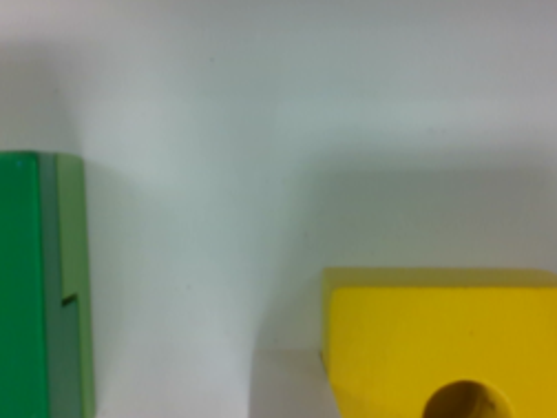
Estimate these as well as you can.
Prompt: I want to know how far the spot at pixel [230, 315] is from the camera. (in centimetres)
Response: 15.4 centimetres

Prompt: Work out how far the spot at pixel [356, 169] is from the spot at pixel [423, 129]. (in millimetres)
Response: 17 millimetres

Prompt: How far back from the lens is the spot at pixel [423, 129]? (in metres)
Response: 0.152 metres

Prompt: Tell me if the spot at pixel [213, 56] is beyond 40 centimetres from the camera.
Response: no

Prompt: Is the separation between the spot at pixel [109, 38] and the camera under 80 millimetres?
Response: no

